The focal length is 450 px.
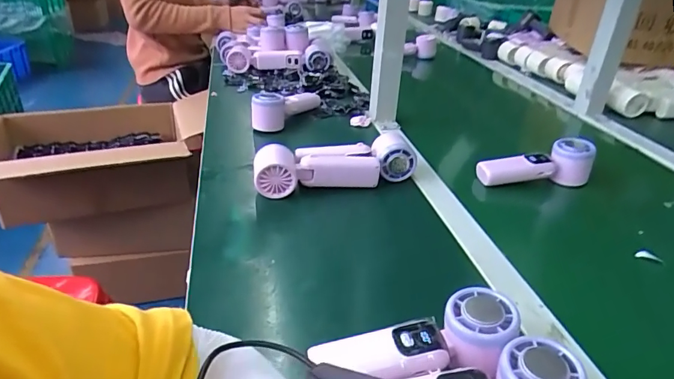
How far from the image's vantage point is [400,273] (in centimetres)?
57.8

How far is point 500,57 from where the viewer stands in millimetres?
1229

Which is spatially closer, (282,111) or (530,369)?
(530,369)

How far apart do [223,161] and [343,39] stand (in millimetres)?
747

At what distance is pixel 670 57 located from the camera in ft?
3.377

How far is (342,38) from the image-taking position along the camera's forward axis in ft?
4.206

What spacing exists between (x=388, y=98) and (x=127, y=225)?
0.949m

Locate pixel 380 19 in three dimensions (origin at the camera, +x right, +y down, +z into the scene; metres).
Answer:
(0.070, -0.275, 0.734)

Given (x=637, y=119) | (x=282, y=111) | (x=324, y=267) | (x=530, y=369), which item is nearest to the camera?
(x=530, y=369)

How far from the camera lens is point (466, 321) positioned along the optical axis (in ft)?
1.161

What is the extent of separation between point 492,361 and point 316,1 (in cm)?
179.1

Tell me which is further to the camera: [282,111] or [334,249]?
[282,111]

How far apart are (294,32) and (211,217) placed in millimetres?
663

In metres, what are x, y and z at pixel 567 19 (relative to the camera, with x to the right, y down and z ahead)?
(0.621, -0.458, 1.221)

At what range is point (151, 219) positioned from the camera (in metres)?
1.345

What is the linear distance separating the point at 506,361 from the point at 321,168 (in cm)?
34.8

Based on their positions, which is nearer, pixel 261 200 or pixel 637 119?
pixel 261 200

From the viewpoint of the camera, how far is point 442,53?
4.366 feet

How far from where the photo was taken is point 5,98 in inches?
84.79

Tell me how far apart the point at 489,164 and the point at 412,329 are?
36.0 cm

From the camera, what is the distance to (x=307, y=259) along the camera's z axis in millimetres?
563

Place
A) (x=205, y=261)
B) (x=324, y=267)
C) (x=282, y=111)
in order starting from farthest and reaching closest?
(x=282, y=111)
(x=324, y=267)
(x=205, y=261)

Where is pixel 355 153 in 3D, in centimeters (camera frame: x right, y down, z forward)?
(2.6, -5.0, 63.3)
